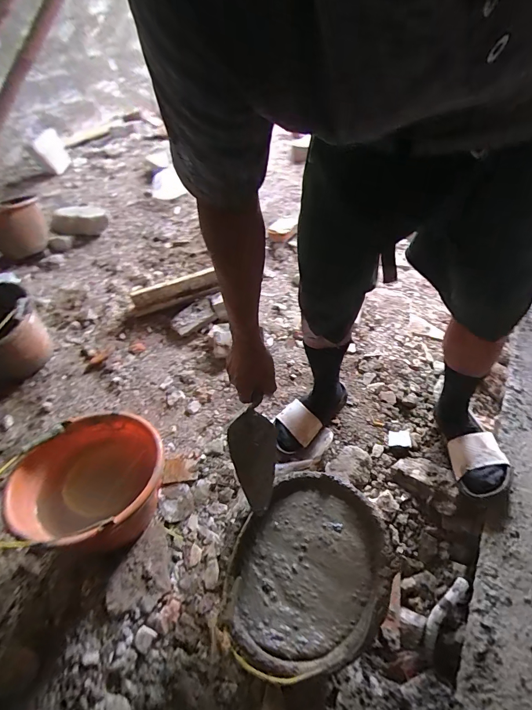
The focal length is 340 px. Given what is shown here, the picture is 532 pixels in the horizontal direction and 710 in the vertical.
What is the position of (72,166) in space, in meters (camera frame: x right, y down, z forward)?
(-1.226, -1.196, 2.149)

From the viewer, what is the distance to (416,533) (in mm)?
732

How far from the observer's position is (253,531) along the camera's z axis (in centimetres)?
58.4

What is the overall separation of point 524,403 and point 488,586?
0.446 metres

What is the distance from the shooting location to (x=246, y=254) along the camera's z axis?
1.519 feet

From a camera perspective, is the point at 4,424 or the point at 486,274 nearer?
the point at 486,274

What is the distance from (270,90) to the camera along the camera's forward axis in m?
0.226

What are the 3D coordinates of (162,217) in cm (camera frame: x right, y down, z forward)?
(-49.8, -66.3, 163.1)

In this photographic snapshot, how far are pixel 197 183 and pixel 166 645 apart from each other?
774 millimetres

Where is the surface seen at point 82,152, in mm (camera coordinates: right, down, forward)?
(-1252, -1379, 2314)

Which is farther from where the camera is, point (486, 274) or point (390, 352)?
point (390, 352)

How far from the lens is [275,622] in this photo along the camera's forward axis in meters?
0.495

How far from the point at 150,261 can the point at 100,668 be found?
124.0 centimetres

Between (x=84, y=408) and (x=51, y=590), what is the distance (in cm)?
43.4

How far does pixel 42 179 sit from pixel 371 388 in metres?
2.132

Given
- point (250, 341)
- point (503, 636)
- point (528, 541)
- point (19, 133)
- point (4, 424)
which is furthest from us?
point (19, 133)

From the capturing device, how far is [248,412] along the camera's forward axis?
593 mm

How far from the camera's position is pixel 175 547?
28.72 inches

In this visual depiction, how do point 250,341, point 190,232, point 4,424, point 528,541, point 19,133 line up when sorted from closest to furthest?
point 250,341 < point 528,541 < point 4,424 < point 190,232 < point 19,133

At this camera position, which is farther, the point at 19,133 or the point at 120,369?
the point at 19,133

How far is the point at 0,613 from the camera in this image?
66.8 cm

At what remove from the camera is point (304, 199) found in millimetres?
570

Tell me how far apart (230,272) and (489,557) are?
0.698 meters
